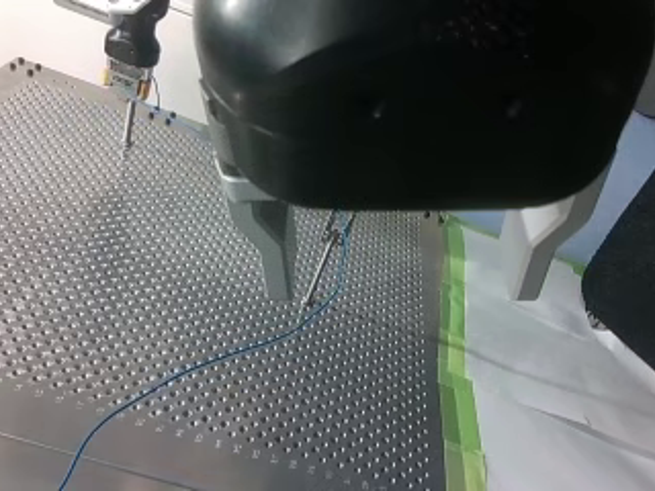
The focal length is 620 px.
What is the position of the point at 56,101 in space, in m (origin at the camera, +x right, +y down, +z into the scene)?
(-0.446, -0.237, 1.057)

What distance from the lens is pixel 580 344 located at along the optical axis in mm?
1015

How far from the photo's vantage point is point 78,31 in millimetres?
1494

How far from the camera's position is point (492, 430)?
2.553 ft

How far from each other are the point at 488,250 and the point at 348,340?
44.2cm

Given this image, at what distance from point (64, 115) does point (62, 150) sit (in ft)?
0.347

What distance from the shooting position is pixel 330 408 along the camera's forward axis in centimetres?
72.0

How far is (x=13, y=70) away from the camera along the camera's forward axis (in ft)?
3.587

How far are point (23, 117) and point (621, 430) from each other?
1007 mm

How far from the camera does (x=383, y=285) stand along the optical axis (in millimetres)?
946

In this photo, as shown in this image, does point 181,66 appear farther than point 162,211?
Yes

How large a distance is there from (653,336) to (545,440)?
37.3 cm

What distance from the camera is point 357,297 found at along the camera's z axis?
0.903m

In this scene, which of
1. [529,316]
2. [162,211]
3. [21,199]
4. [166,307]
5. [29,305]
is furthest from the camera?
[529,316]

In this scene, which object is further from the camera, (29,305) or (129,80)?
(129,80)

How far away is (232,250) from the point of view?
35.25 inches

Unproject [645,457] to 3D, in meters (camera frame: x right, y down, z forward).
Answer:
(0.439, 0.292, 0.835)

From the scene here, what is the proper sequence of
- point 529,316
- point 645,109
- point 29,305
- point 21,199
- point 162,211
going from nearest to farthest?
1. point 29,305
2. point 21,199
3. point 162,211
4. point 529,316
5. point 645,109

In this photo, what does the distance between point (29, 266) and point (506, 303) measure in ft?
2.339

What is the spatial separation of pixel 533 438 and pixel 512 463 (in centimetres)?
6.5

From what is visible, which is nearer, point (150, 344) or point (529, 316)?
point (150, 344)

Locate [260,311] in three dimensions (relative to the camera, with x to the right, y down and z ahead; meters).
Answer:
(-0.087, 0.087, 0.811)

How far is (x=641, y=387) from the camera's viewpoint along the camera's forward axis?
97.3cm
